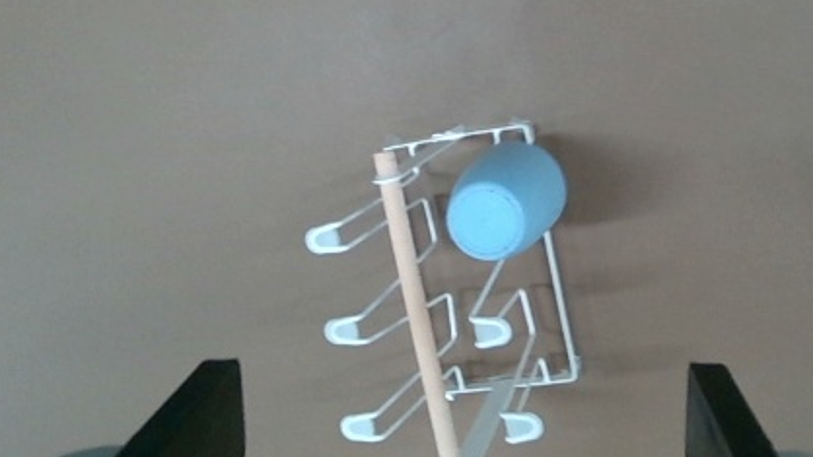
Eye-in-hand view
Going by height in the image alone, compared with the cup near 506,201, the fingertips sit lower.
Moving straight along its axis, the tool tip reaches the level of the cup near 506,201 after 31.8 centimeters.
